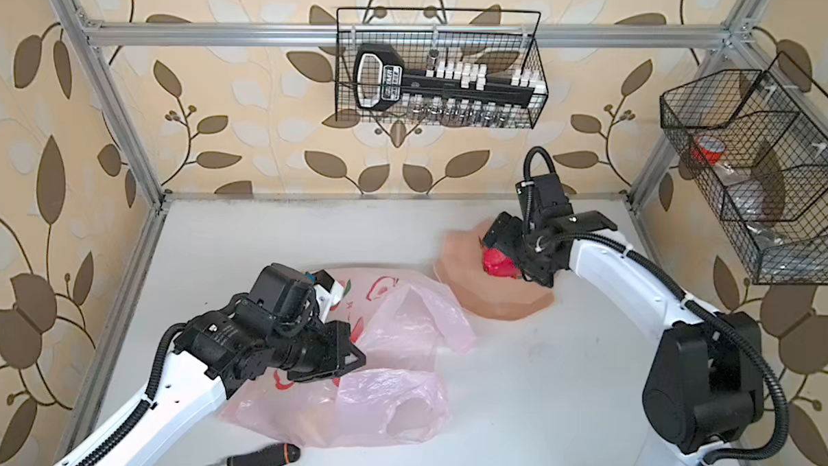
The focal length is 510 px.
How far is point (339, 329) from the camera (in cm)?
65.0
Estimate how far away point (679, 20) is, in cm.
92.4
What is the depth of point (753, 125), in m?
0.852
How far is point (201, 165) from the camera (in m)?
1.198
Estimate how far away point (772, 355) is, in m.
0.856
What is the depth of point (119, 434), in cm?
44.1
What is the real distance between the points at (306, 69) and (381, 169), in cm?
30.3
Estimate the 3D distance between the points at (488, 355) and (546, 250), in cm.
35.1
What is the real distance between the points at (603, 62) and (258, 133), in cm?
72.1
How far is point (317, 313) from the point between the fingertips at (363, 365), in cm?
13.7
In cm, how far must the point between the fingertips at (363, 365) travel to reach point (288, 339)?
16.2
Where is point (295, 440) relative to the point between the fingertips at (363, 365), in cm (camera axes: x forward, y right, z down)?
7.7, -11.0, 13.9
